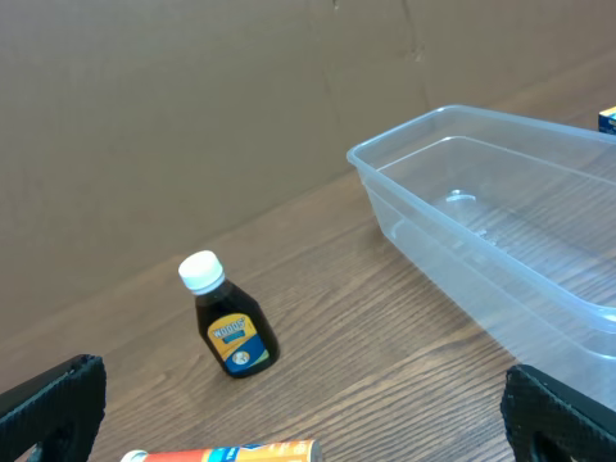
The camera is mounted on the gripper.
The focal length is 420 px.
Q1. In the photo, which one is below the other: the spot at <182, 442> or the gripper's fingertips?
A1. the spot at <182, 442>

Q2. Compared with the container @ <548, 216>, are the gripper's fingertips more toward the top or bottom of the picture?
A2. bottom

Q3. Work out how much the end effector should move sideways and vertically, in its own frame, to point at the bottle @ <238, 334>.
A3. 5.1cm left, 14.3cm down

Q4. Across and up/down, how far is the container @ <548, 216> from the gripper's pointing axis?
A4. 21.8cm right, 7.7cm down

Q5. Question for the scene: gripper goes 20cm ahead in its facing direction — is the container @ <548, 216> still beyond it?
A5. yes

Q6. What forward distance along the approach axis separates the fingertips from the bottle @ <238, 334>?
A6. 18.7cm

